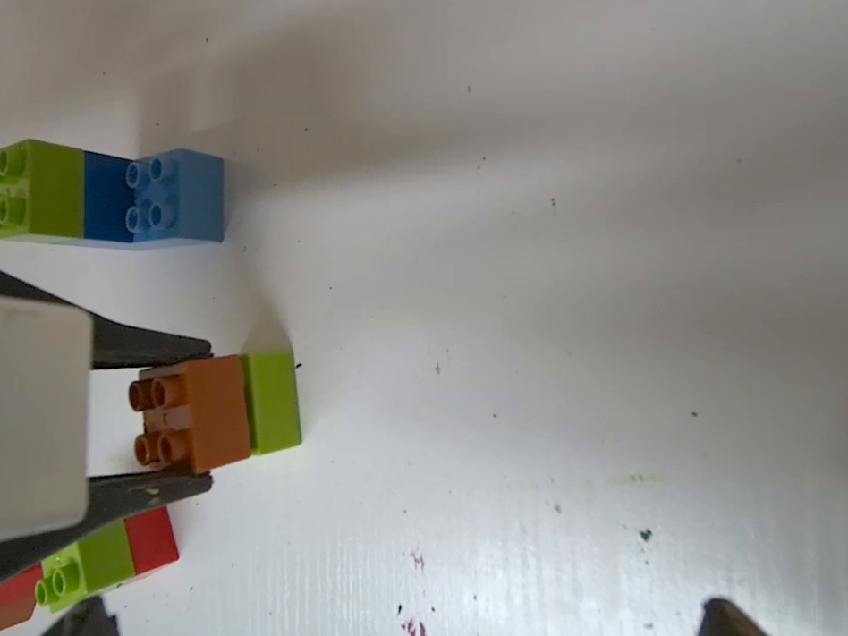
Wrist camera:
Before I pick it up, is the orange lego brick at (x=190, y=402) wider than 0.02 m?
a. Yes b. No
a
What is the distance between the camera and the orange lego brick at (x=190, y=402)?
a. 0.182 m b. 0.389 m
a
